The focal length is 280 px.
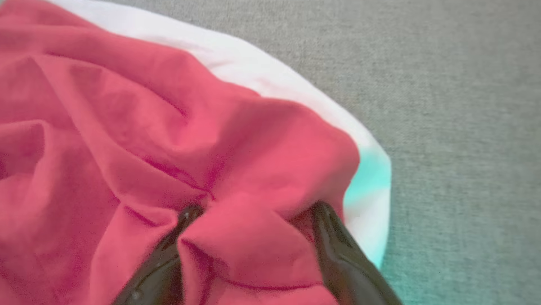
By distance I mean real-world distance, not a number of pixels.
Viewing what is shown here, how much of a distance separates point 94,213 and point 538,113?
19.5 centimetres

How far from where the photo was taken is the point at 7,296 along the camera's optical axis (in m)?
0.080

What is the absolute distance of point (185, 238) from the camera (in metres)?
0.078

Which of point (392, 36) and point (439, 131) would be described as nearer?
point (439, 131)

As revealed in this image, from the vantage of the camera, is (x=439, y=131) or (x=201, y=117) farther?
(x=439, y=131)

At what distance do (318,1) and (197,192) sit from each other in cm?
14.4

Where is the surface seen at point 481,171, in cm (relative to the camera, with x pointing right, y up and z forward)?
(8.9, -0.8, 12.1)

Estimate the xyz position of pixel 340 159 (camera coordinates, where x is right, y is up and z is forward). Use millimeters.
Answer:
(23, -3, 93)

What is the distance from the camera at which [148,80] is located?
10.6 cm

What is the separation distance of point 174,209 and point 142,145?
0.025 meters

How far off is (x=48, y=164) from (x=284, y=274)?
89mm

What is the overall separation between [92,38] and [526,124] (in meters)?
0.189

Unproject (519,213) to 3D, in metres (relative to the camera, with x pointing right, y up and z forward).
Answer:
(0.100, -0.024, 0.112)

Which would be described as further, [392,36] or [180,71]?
[392,36]

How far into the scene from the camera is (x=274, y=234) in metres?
0.082

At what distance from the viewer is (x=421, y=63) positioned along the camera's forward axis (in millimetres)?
150

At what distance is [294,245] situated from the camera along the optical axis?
0.274 feet

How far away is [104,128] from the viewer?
97 mm

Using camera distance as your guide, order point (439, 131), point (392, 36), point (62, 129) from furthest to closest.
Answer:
point (392, 36) > point (439, 131) > point (62, 129)

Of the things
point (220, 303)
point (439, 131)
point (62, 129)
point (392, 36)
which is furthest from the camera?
point (392, 36)

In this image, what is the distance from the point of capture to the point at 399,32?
0.162 m

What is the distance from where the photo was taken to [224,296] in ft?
0.260

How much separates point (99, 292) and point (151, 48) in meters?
0.089
